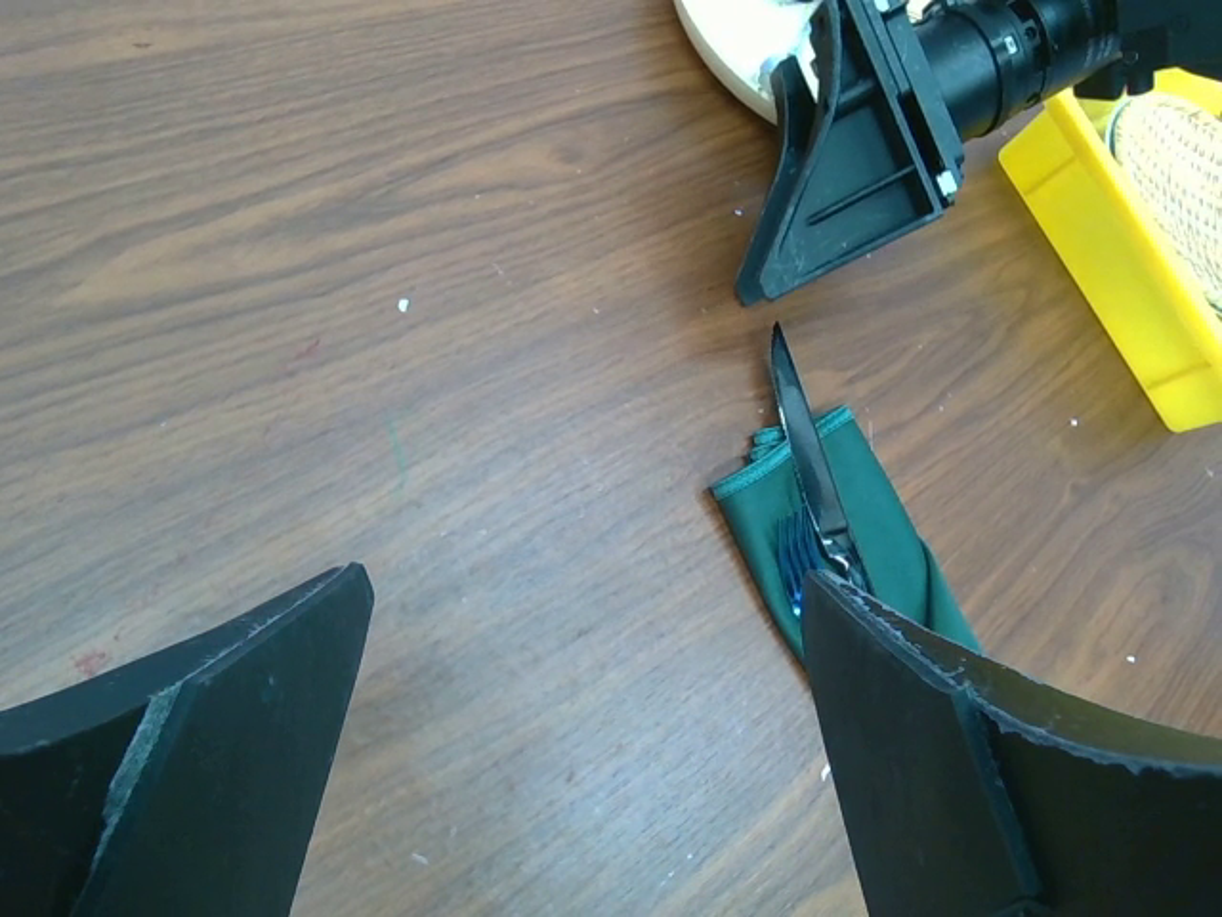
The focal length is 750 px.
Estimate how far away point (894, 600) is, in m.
0.352
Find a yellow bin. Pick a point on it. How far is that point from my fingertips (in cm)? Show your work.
Where the fingertips would meet: at (582, 587), depth: about 14.8 cm
Yellow bin: at (1138, 287), depth: about 45.6 cm
Forward = object depth - fingertip depth = 45.6 - 14.8 = 30.8 cm
Right of the fingertips: about 32.8 cm
Down from the fingertips: about -13.4 cm
Distance = sqrt(forward^2 + right^2 + down^2) = sqrt(30.8^2 + 32.8^2 + (-13.4)^2) = 46.9 cm
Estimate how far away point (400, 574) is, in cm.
28.7
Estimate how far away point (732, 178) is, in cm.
41.0
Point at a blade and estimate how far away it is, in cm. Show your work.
Location: (816, 486)
Opposite edges: (771, 345), (834, 536)
Size in pixels = sqrt((834 - 771)^2 + (536 - 345)^2) = 201 px
Real size: about 9.9 cm
Distance from the camera = focal length * real size / size in pixels = 750 * 9.9 / 201 = 36.9 cm
